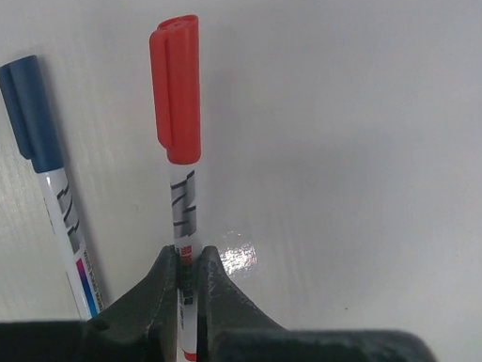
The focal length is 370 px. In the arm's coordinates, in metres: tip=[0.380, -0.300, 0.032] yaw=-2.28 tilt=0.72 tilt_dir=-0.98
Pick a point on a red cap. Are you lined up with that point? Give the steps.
Red cap: at (175, 39)
Where the gripper would land if it went straight down: (192, 253)
Gap right in the image ≈ -0.013 m
Gap up in the image ≈ 0.072 m
Image right, in the arm's axes = (cos(yaw), sin(yaw)) = (cos(-2.28), sin(-2.28)) = (-0.651, -0.759)
Image up, in the arm's axes = (-sin(yaw), cos(yaw)) = (0.759, -0.651)
Move = gap right * image right + gap up * image up = -0.013 * (-0.651, -0.759) + 0.072 * (0.759, -0.651) = (0.063, -0.037) m
New position = tip + move = (0.380, -0.300) + (0.063, -0.037) = (0.443, -0.337) m
Distance to move = sqrt(0.063^2 + (-0.037)^2) = 0.073 m
Lined up (within 0.02 m)? 0.073 >= 0.02, so no
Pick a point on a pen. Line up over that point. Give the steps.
Pen: at (21, 80)
Where the gripper would land if it went straight down: (192, 253)
Gap right in the image ≈ -0.060 m
Gap up in the image ≈ 0.066 m
Image right, in the arm's axes = (cos(yaw), sin(yaw)) = (cos(-2.28), sin(-2.28)) = (-0.651, -0.759)
Image up, in the arm's axes = (-sin(yaw), cos(yaw)) = (0.759, -0.651)
Move = gap right * image right + gap up * image up = -0.060 * (-0.651, -0.759) + 0.066 * (0.759, -0.651) = (0.089, 0.003) m
New position = tip + move = (0.380, -0.300) + (0.089, 0.003) = (0.469, -0.297) m
Distance to move = sqrt(0.089^2 + 0.003^2) = 0.089 m
Lined up already (within 0.02 m)? 0.089 >= 0.02, so no
